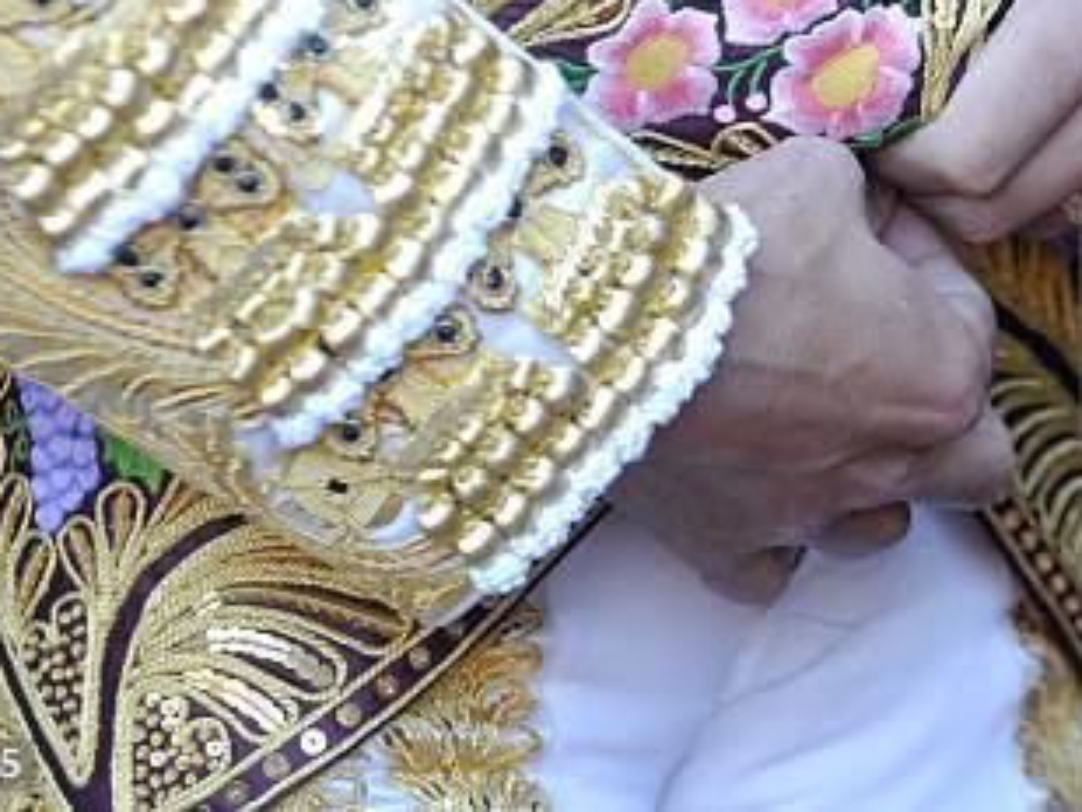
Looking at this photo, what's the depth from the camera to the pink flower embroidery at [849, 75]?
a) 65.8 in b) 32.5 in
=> b
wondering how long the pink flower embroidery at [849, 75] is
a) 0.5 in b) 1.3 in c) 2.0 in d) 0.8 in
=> b
